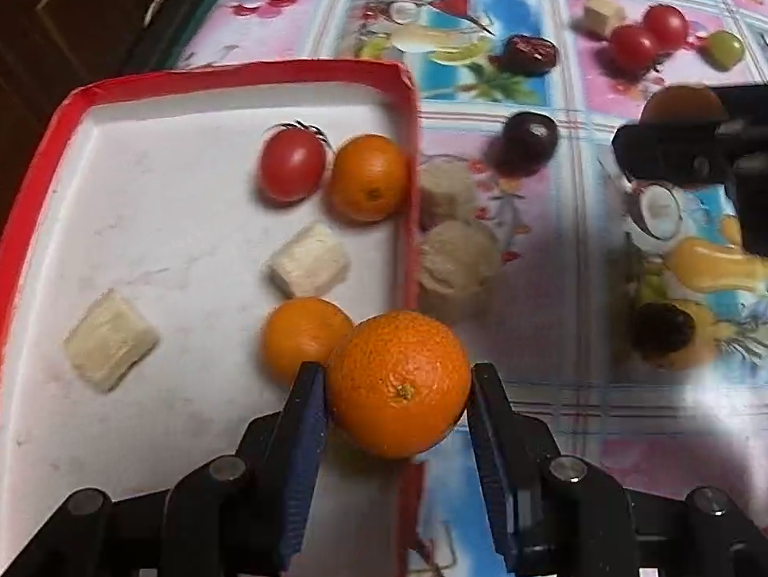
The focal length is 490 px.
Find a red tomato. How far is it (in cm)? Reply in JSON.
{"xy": [294, 153], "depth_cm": 19.9}
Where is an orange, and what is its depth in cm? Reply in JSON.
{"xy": [401, 372], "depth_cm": 10.2}
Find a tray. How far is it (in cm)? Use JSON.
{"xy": [140, 200], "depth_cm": 22.1}
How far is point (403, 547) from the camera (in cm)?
13.3
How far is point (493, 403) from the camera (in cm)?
9.6
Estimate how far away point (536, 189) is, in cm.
21.8
